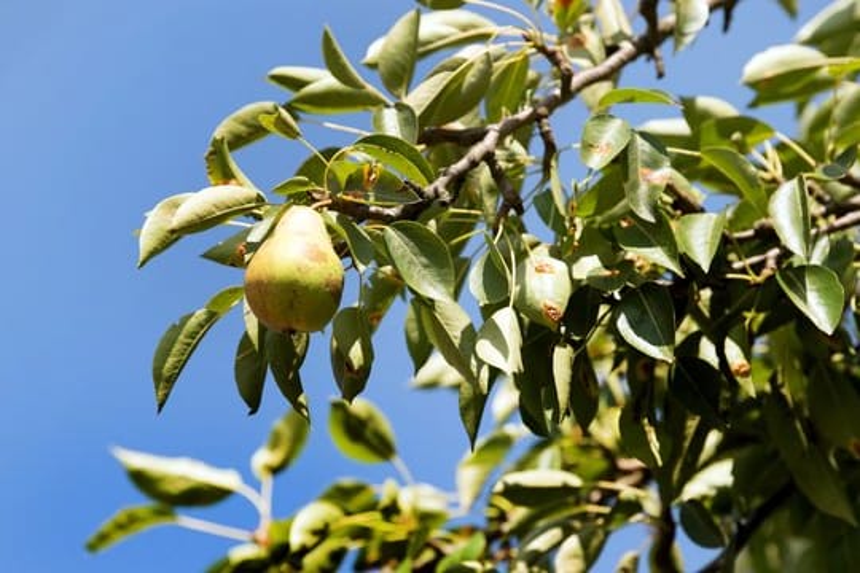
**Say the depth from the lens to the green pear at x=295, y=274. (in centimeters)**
Approximately 121.1 cm

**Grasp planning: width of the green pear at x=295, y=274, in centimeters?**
Approximately 6.1 cm

